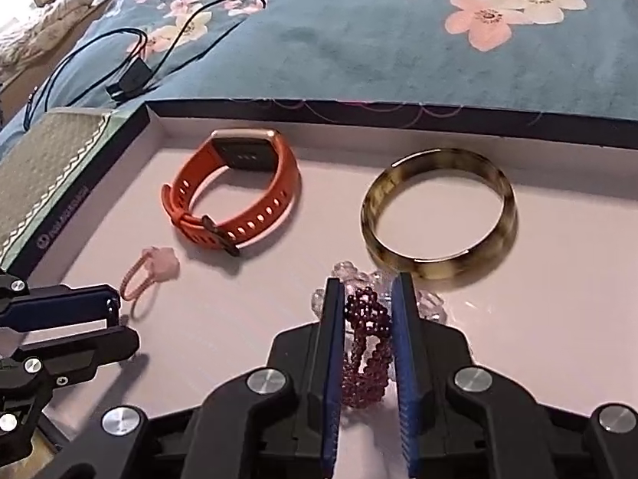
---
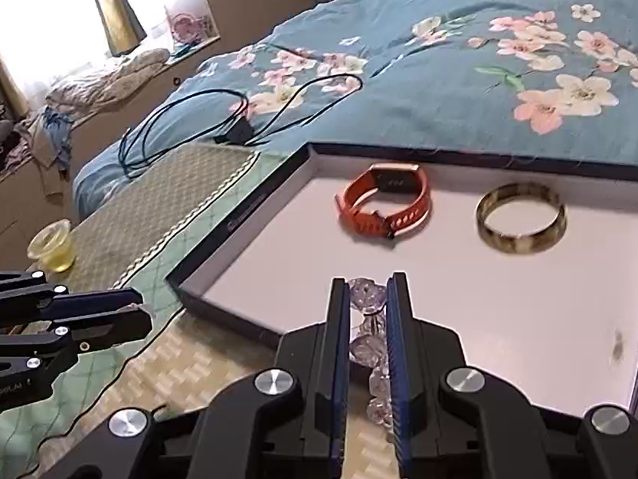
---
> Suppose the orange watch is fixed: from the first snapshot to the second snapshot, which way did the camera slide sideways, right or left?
left
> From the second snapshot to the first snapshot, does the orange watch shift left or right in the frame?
left
